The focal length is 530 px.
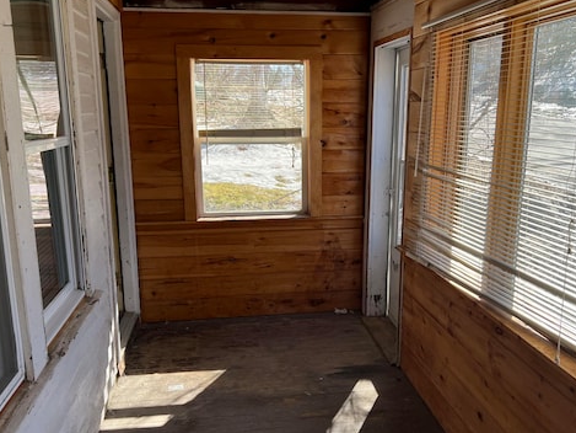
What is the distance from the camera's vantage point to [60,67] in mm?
2371

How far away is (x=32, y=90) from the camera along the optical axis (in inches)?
80.8

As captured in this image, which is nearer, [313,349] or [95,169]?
[95,169]

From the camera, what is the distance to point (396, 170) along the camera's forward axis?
3.88m

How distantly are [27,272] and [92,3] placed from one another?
1695 millimetres

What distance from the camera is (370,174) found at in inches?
156

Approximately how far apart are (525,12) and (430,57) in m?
0.77

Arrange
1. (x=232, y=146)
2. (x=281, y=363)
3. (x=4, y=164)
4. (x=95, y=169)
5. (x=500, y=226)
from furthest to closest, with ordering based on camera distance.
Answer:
(x=232, y=146)
(x=281, y=363)
(x=95, y=169)
(x=500, y=226)
(x=4, y=164)

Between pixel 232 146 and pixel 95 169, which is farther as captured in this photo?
pixel 232 146

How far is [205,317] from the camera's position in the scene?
4.14 m

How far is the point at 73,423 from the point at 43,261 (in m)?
0.68

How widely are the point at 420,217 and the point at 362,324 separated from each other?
4.63ft

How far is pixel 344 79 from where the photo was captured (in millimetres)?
3929

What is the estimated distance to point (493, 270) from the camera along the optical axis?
2.15 m

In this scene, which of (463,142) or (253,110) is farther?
(253,110)

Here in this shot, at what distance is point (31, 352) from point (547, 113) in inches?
75.1

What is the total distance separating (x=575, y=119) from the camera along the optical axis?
1.65 m

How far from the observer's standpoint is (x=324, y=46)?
3874 mm

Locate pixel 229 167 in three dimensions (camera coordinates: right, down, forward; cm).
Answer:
(-43, -36, 401)

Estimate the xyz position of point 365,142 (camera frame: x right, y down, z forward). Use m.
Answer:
(0.58, -0.56, 4.03)

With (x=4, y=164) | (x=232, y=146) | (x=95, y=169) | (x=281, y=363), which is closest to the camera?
(x=4, y=164)

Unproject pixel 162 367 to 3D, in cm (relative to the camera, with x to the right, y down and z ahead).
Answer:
(-78, 94, 336)

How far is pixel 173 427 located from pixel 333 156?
2210 millimetres
